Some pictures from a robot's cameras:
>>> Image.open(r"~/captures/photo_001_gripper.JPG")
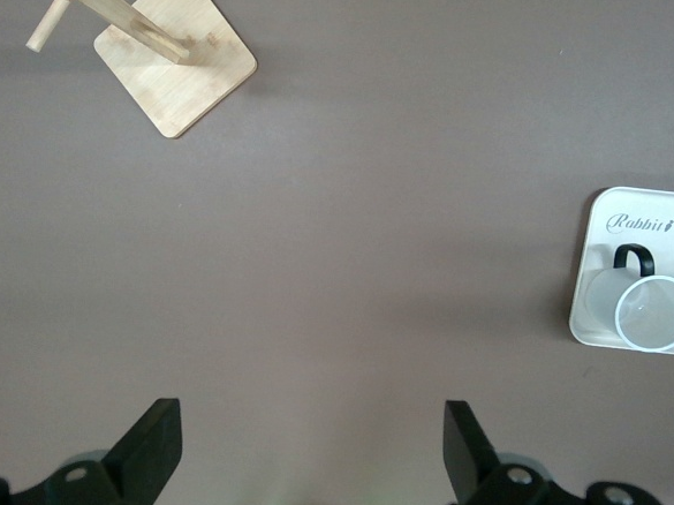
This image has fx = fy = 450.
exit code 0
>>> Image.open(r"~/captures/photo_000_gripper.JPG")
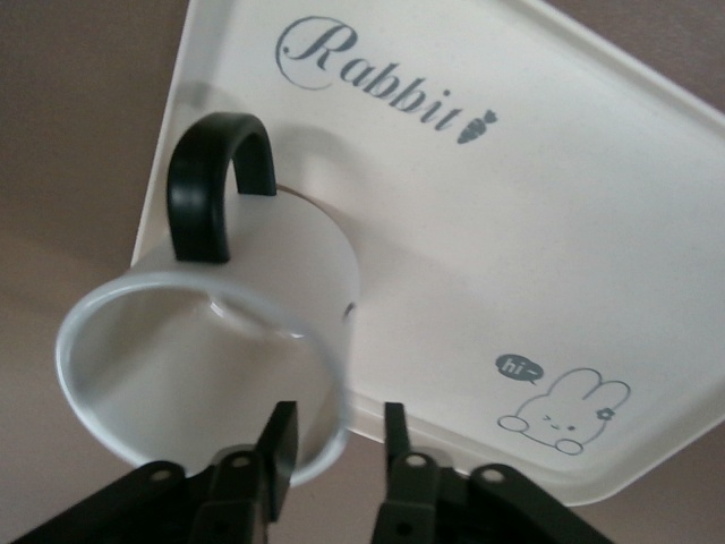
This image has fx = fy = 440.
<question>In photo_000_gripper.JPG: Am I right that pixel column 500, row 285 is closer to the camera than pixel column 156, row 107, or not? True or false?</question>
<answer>False</answer>
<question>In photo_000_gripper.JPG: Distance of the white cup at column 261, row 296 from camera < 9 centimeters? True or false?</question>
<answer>False</answer>
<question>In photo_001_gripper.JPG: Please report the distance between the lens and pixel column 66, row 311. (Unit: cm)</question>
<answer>65.9</answer>
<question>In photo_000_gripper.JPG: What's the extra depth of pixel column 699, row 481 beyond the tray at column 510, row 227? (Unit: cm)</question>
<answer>7.8</answer>
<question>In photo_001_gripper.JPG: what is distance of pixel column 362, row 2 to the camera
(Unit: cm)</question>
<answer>57.5</answer>
